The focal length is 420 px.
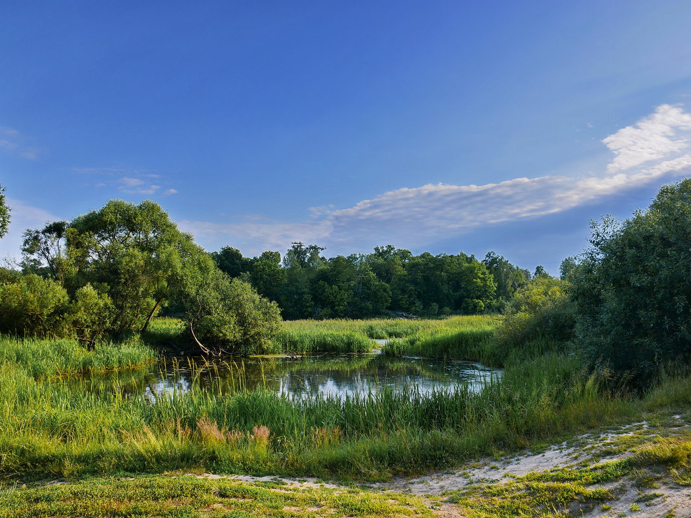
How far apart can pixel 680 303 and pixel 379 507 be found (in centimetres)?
921

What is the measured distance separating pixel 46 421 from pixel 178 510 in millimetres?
6030

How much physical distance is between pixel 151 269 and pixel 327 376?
1689cm

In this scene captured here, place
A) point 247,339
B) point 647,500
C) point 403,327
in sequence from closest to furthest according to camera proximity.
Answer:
point 647,500 → point 247,339 → point 403,327

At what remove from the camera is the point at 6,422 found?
8.40 metres

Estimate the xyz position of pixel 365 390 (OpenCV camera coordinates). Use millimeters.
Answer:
(730, 4880, 15475)

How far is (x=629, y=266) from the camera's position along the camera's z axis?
11904 millimetres

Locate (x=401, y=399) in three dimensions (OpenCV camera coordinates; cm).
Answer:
(142, 361, 1079)

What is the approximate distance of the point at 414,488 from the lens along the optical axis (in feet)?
21.2

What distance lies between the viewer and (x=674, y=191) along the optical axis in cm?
1408

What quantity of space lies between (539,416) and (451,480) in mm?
2869

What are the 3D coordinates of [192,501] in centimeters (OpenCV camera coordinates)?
(-187, 295, 505)

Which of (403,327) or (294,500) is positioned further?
(403,327)

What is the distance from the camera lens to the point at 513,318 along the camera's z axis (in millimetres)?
21234

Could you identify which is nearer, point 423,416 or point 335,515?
point 335,515

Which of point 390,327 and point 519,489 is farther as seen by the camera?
point 390,327

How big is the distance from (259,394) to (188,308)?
1946 cm

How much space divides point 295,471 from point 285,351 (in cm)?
2423

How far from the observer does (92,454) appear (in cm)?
717

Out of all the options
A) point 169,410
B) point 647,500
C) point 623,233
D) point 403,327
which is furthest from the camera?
point 403,327

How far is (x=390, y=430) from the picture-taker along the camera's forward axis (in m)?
9.35

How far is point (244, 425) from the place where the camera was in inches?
390

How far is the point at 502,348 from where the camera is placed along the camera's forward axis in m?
21.4
